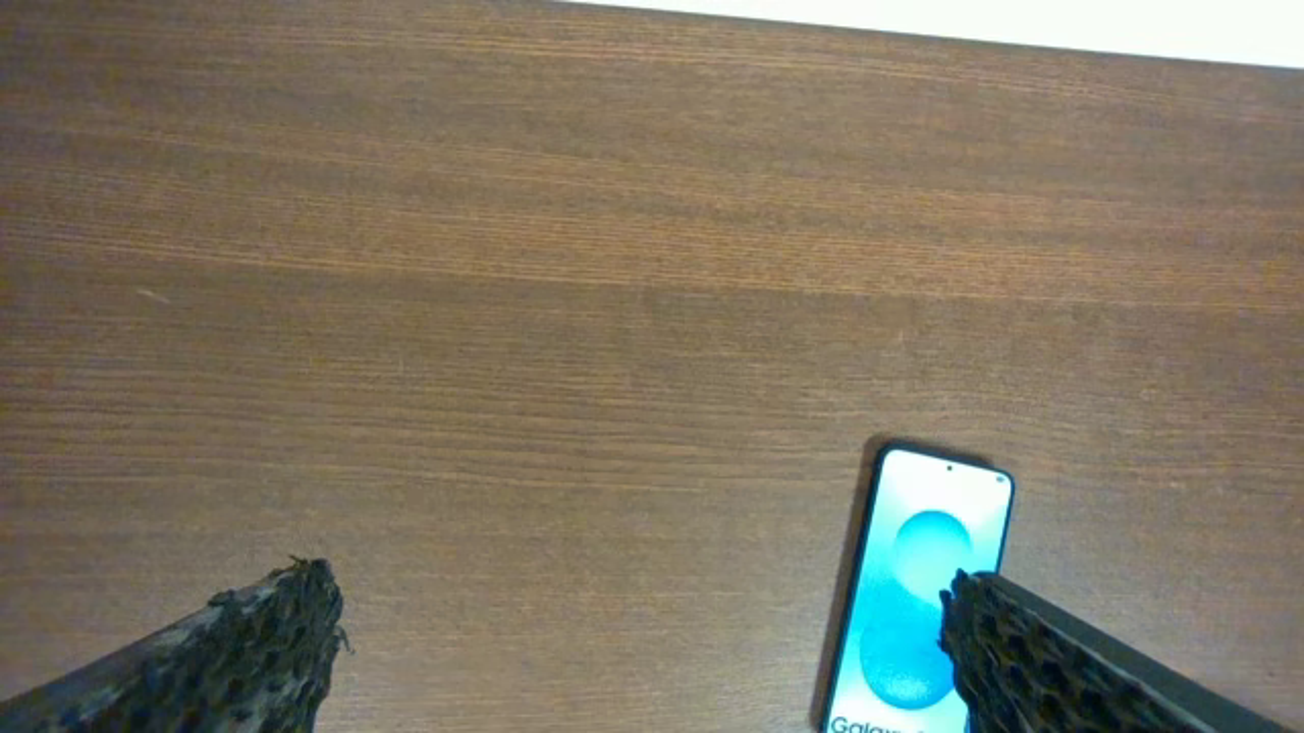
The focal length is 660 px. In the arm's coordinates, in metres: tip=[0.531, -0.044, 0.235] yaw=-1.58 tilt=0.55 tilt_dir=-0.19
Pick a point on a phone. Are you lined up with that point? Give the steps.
Phone: at (940, 495)
Spot straight below the gripper: (596, 475)
Gap right in the picture ≈ 0.179 m
Gap up in the picture ≈ -0.009 m
Picture right, in the arm's axes = (cos(yaw), sin(yaw)) = (cos(-1.58), sin(-1.58)) = (-0.009, -1.000)
Picture up, in the arm's axes = (-sin(yaw), cos(yaw)) = (1.000, -0.009)
Move = gap right · picture right + gap up · picture up = 0.179 · (-0.009, -1.000) + (-0.009) · (1.000, -0.009) = (-0.011, -0.179) m
Goal = tip + move = (0.531, -0.044) + (-0.011, -0.179) = (0.520, -0.223) m
Distance to move = √((-0.011)² + (-0.179)²) = 0.179 m
Lined up (within 0.02 m)? 0.179 ≥ 0.02, so no
